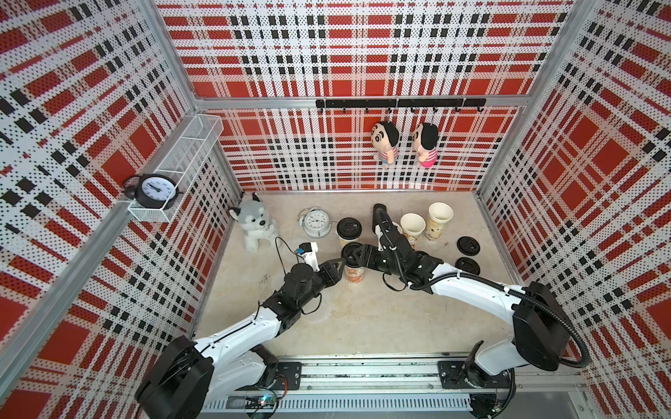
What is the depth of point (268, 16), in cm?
73.6
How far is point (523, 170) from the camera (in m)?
0.99
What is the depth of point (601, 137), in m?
0.68
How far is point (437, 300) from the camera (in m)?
0.90
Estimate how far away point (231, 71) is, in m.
0.85
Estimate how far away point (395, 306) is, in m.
0.89
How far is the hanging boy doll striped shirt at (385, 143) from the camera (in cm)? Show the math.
Opposite edges: (385, 120), (385, 166)
Actual size ≈ 16.7 cm
Size in the image = 166 - 120 = 46 px
Focal length ≈ 260 px
Depth = focal length × actual size / size in the image = 260 × 16.7 / 46 = 94.4 cm
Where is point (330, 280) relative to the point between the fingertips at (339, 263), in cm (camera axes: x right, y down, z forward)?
-2.2, 3.0, -10.3
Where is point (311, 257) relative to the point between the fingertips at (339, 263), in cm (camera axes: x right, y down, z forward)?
-7.7, -3.5, -8.9
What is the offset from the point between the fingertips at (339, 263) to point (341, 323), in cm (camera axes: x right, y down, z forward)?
0.5, 20.4, 2.9
